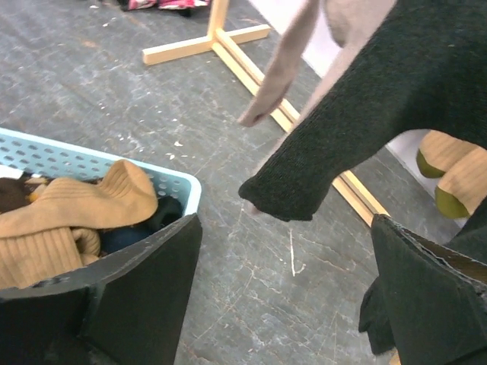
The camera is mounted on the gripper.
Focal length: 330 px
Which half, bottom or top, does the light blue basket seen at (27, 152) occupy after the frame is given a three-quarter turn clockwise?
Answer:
Bottom.
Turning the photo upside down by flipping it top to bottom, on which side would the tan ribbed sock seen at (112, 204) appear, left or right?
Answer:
Left.
